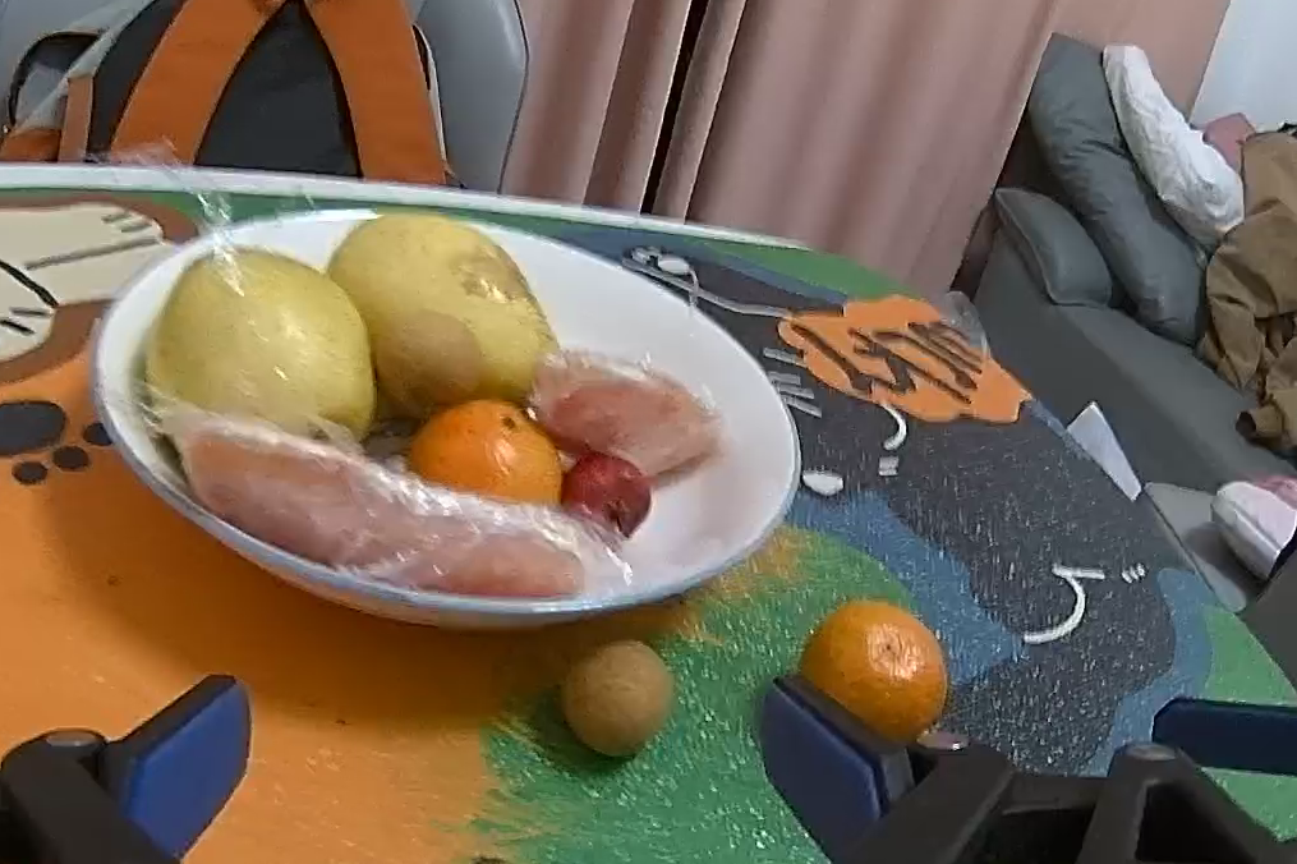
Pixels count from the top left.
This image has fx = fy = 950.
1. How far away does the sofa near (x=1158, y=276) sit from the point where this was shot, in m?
It's 1.624 metres away.
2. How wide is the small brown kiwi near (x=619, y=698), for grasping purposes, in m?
Probably around 0.027 metres.
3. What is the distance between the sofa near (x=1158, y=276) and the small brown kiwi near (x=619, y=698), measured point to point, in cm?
199.5 centimetres or so.
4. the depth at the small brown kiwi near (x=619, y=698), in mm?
205 millimetres.
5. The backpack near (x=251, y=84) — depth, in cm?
It's 66.2 centimetres away.
